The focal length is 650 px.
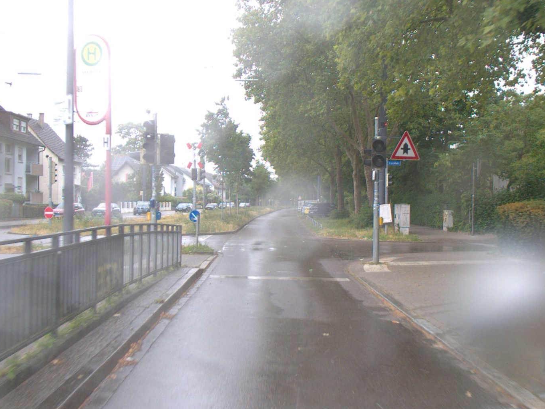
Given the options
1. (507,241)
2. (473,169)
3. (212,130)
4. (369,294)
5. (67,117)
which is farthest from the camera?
(212,130)

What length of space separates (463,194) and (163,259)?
72.4 feet

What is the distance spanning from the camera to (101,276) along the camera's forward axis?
7.78 m

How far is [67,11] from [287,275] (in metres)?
7.91

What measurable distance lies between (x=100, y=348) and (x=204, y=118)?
1028 inches

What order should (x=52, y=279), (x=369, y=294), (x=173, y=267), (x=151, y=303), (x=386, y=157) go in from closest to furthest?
(x=52, y=279)
(x=151, y=303)
(x=369, y=294)
(x=173, y=267)
(x=386, y=157)

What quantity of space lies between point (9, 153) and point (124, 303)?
188 feet

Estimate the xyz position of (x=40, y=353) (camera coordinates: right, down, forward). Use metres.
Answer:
(-1.93, 1.18, 5.40)

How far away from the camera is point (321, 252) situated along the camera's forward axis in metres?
19.9

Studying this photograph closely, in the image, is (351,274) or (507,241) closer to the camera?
(351,274)

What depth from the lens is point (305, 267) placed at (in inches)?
620

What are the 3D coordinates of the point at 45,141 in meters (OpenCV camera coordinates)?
(-25.96, -6.87, 73.92)

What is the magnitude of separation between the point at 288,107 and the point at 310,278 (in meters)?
31.8

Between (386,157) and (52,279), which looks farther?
(386,157)

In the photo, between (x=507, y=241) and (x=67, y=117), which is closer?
(x=67, y=117)

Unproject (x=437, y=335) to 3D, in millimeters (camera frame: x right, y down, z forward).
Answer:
(1980, 1504, 7757)

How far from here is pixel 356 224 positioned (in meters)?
37.6

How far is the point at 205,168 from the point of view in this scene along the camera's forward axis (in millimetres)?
31766

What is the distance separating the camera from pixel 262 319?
28.0 feet

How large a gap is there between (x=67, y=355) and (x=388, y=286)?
7.51 meters

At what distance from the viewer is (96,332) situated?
6869 mm

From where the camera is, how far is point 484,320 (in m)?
8.46

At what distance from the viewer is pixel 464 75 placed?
17779 mm
